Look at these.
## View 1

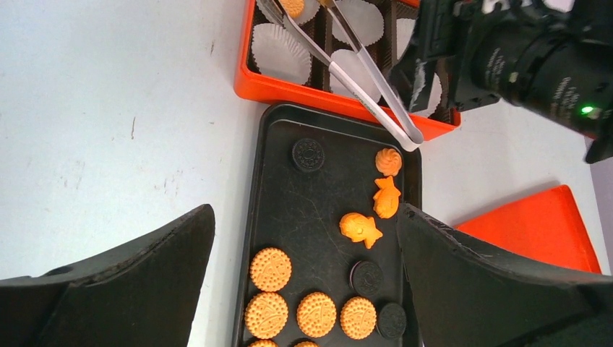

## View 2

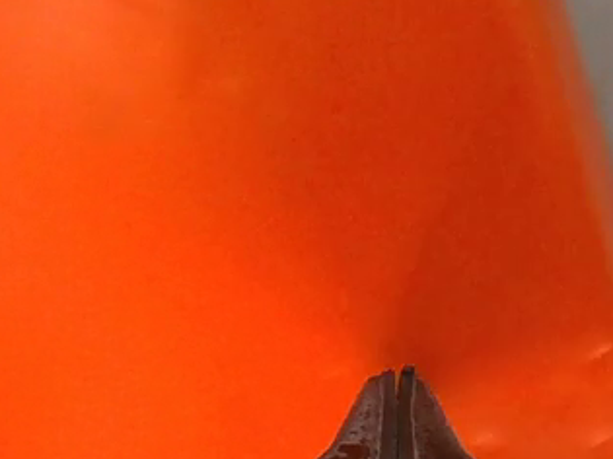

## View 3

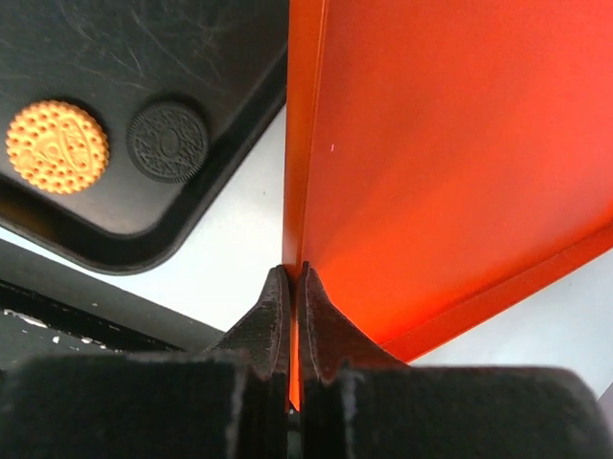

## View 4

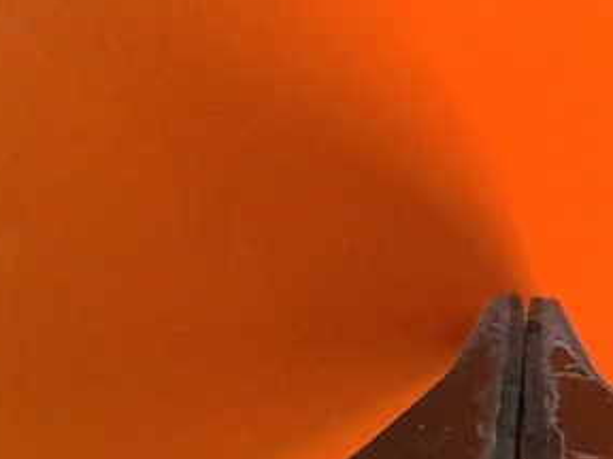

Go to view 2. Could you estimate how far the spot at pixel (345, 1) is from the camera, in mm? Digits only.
156
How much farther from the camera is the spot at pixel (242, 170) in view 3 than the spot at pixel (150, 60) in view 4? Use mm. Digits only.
118
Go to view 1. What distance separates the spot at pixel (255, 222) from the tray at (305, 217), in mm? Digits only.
64
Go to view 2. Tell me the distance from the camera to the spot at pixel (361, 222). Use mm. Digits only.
163
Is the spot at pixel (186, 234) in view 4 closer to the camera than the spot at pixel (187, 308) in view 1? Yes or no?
no
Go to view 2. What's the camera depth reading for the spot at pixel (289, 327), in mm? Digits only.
172
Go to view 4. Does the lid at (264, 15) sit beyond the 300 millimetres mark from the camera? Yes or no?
no
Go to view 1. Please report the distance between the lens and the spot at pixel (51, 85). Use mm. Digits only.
317
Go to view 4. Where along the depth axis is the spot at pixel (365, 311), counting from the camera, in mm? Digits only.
155
